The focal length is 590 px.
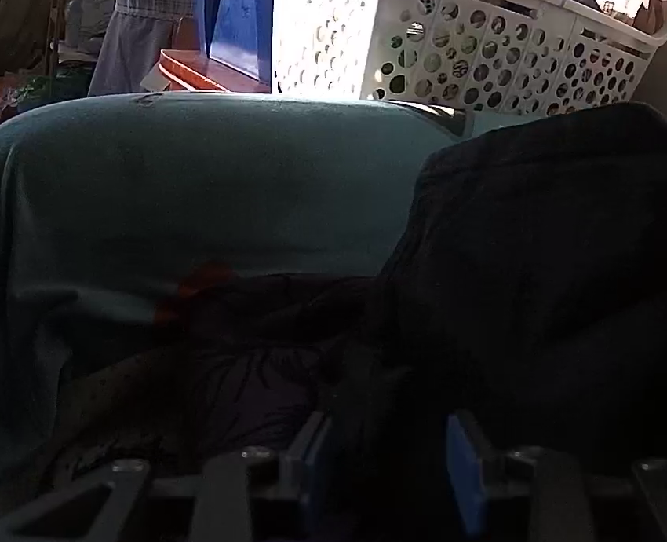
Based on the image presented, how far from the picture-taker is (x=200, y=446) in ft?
0.705

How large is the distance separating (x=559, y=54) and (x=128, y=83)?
823 mm

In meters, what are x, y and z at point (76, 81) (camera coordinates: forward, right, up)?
(1.314, -0.652, 0.473)

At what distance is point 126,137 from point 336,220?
0.127 m

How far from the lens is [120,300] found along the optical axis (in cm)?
27.1

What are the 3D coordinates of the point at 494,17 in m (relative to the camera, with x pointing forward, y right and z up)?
(0.420, 0.123, 0.202)

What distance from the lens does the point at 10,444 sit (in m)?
0.249

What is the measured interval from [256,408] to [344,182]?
14.7cm

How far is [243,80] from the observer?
65.3 cm

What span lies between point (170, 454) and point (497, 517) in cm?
20.9

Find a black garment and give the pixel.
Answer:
(638, 283)

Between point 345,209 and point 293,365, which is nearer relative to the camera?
point 293,365

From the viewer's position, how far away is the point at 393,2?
1.252 feet

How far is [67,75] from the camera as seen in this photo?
131.1cm

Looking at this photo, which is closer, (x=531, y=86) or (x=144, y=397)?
(x=144, y=397)

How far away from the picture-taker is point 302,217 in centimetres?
31.3

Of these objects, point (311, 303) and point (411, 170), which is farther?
point (411, 170)

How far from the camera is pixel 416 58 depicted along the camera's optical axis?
41.9cm
